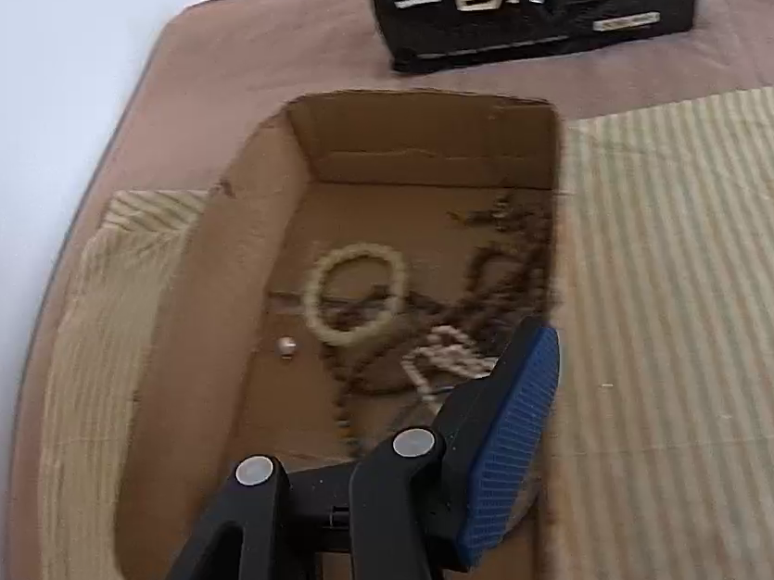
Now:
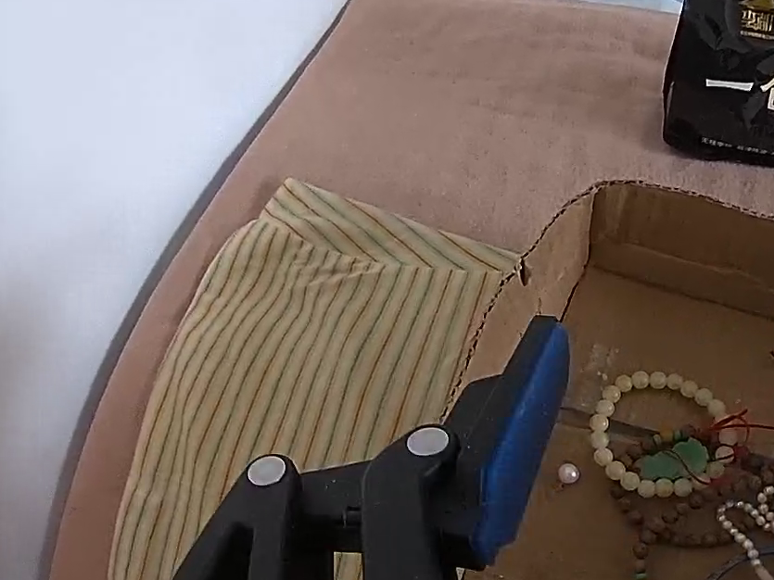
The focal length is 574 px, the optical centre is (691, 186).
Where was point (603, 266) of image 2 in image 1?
[326, 179]
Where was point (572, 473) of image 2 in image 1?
[290, 345]
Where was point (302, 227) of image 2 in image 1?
[128, 222]
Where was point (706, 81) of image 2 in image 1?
[398, 4]
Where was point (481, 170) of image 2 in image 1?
hidden
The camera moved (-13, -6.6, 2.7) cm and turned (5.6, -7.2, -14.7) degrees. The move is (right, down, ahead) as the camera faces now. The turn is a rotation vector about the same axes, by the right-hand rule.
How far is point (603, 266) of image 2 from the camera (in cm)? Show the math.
Same point in image 1: (326, 179)
Lens distortion: too large to triangulate
Depth ≈ 28.5 cm
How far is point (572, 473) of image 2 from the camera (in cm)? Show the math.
Same point in image 1: (290, 345)
Lens distortion: too large to triangulate
Depth ≈ 20.9 cm
